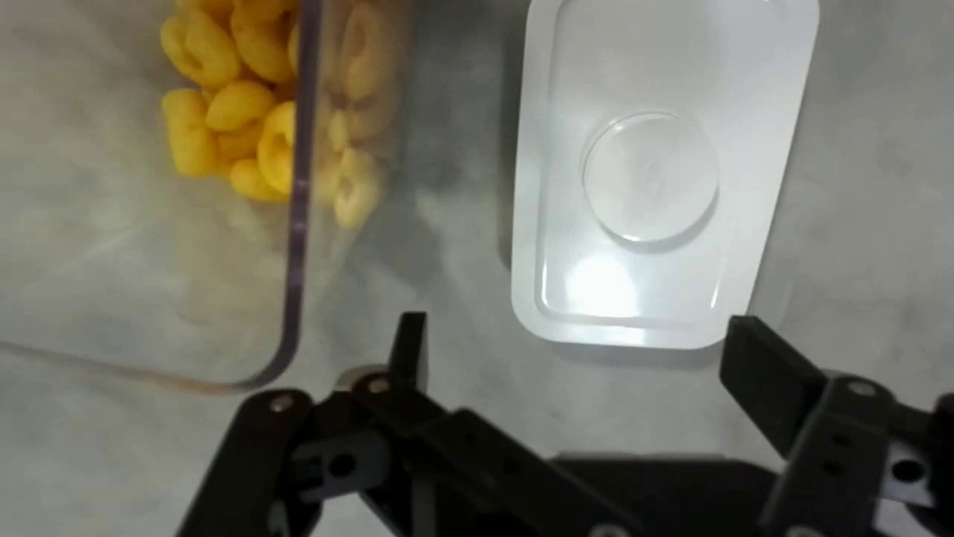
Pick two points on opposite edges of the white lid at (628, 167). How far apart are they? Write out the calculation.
Physical size ≈ 12.0 cm
Opposite edges: (517, 161), (781, 176)
Size in the image = √((781 - 517)² + (176 - 161)²) = 264 px
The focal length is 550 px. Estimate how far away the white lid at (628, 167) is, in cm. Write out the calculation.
Distance from the camera = focal length × physical size / size in the image = 550 × 12.0 / 264 = 25.0 cm
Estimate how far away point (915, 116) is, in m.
0.235
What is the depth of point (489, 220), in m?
0.270
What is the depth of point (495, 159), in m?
0.257
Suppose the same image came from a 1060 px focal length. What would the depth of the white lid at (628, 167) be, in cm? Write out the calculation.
Distance from the camera = focal length × physical size / size in the image = 1060 × 12.0 / 264 = 48.2 cm
